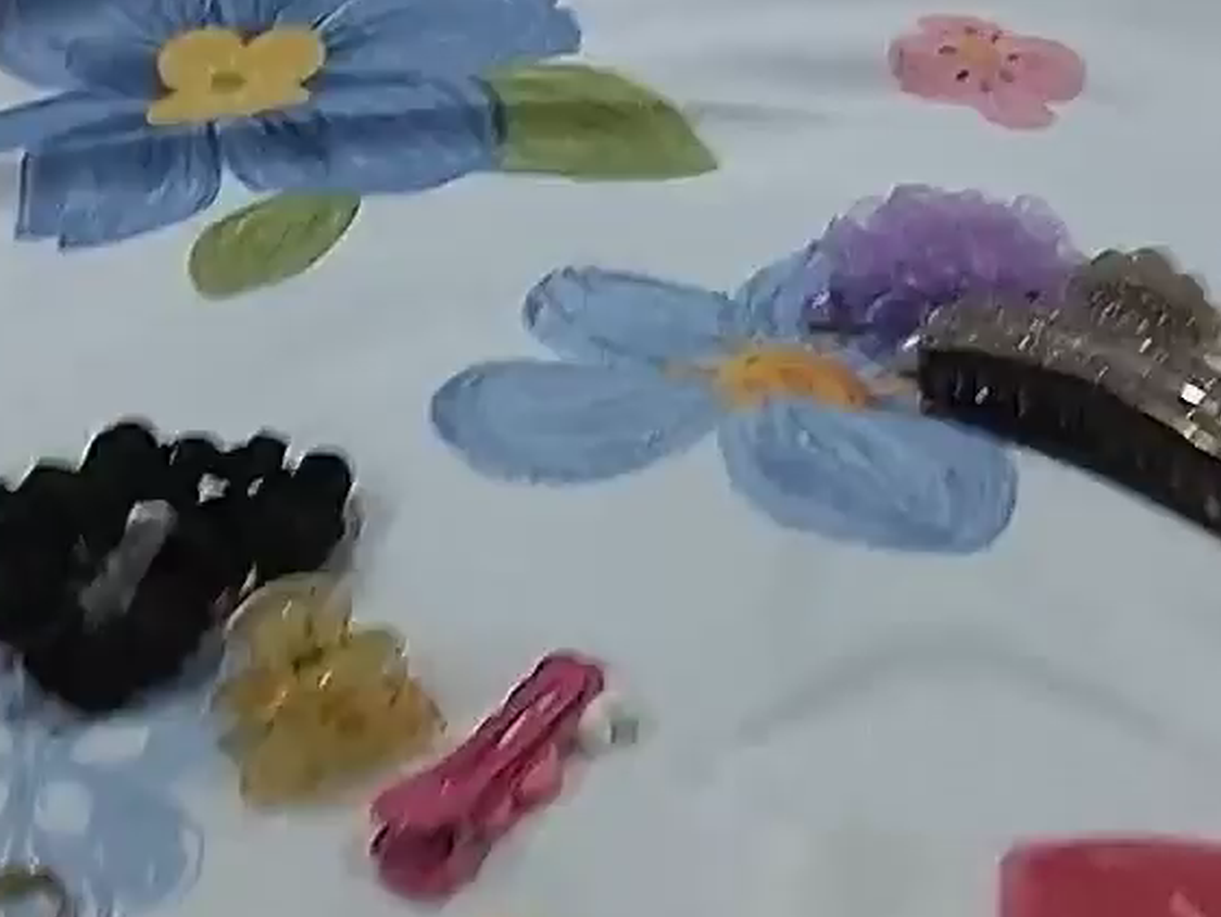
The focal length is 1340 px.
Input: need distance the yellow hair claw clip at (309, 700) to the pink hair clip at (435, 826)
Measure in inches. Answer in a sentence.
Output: I'd say 1.5 inches.
